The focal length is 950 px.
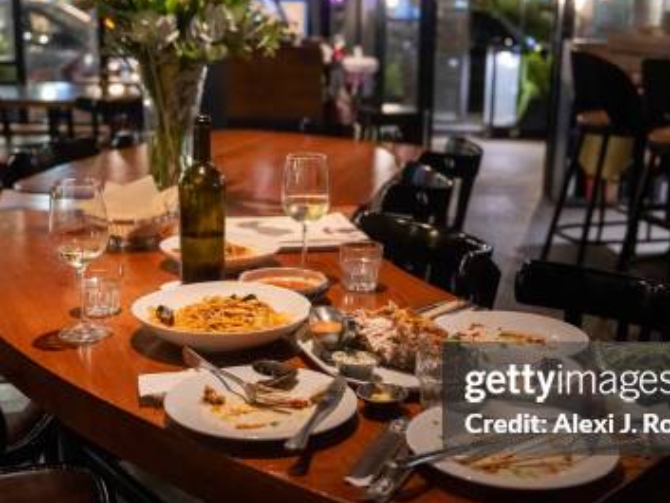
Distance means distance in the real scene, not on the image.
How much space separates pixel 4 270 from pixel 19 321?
1.23 ft

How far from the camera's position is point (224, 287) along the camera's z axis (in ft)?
5.46

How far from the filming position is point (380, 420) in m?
1.22

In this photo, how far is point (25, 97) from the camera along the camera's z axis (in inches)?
261

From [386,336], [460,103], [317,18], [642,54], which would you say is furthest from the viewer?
[460,103]

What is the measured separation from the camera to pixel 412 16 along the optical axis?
32.6 feet

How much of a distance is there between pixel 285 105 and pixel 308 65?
0.88ft

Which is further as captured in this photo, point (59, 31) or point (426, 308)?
point (59, 31)

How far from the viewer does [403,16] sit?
10.1m

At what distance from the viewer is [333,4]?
27.4 ft

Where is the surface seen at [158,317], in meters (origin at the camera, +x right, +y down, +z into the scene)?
(-0.27, 0.10, 1.47)

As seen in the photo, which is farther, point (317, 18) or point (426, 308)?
point (317, 18)

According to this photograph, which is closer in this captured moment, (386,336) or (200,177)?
(386,336)

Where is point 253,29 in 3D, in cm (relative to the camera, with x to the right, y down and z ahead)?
(-20, -53, 229)

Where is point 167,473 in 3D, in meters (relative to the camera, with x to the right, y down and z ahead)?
(-0.21, 0.28, 1.18)

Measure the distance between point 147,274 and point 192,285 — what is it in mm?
273

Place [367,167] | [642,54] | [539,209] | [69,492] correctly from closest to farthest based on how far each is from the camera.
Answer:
[69,492] → [367,167] → [642,54] → [539,209]

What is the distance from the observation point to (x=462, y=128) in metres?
11.8

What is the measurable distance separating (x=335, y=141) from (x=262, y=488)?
288cm

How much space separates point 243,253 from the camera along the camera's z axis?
195 centimetres

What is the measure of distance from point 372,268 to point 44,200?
4.26ft

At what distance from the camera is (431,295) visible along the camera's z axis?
1.76m

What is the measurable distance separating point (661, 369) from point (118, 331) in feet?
2.75
